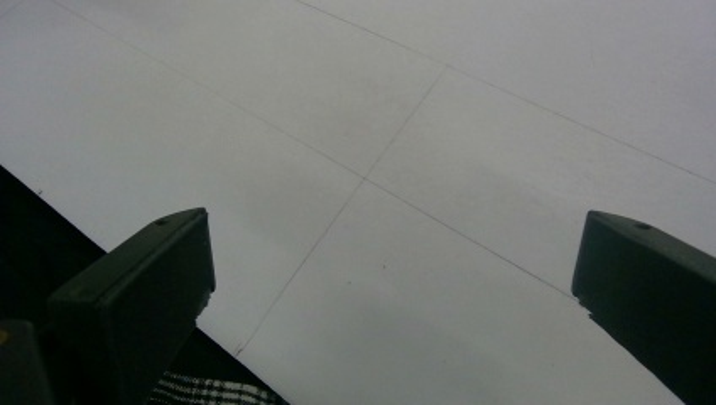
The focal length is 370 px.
Along the camera's viewing axis, pixel <569, 307> is 171 mm out.
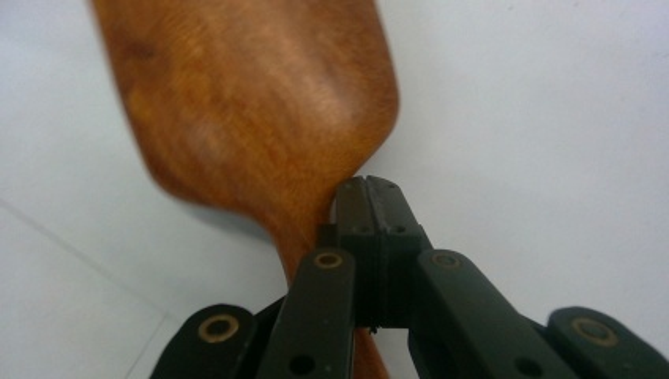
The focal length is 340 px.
Along the camera's viewing axis, pixel <560, 22> is 137 mm out.
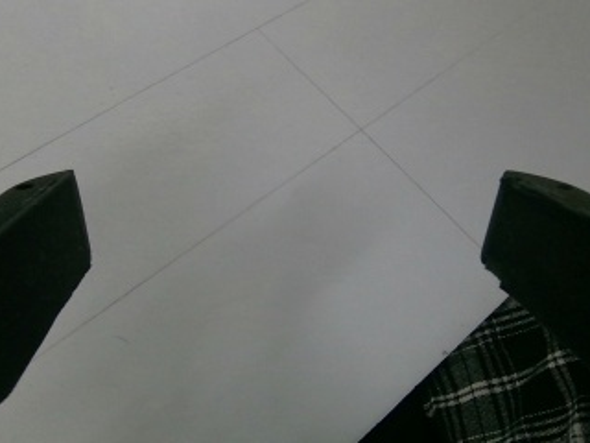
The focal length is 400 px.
Along the camera's viewing axis, pixel <246, 28> is 243 mm out.
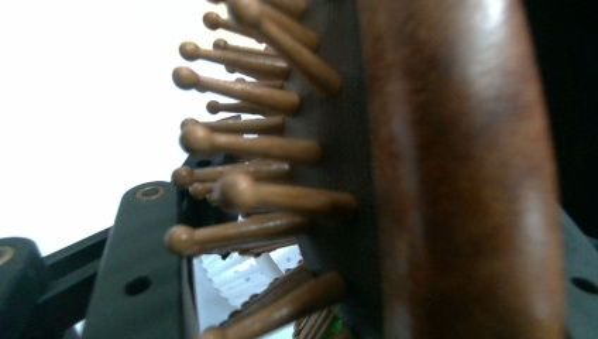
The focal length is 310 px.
Along the camera's viewing axis, pixel <59, 242> is 158 mm out.
